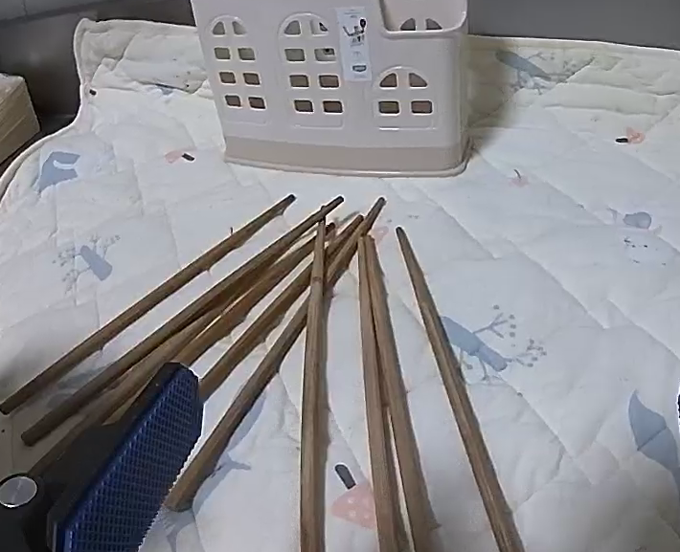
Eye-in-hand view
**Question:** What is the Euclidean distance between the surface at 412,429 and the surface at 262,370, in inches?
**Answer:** 3.1 in

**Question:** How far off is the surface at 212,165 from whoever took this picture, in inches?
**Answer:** 18.0 in

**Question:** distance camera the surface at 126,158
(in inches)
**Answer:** 19.0 in

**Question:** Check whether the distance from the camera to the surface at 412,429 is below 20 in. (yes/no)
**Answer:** yes

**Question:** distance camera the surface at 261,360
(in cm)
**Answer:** 30.1 cm

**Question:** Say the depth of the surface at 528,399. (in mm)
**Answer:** 255 mm

